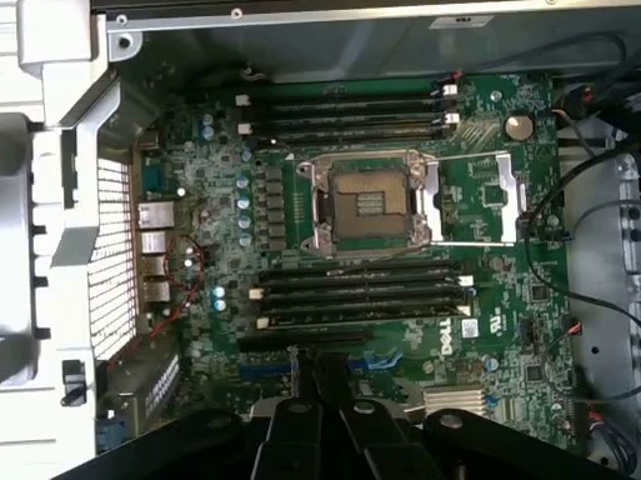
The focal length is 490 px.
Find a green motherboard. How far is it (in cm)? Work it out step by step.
Pixel: (229, 151)
Endpoints: (153, 273), (525, 261)
Size in the image = √((525 − 153)² + (273 − 261)²) = 372 px
True size ≈ 27.1 cm
Depth = focal length × true size / size in the image = 490 × 27.1 / 372 = 35.7 cm
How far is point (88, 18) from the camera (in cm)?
21.0
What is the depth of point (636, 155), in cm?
36.0
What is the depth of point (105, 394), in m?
0.22
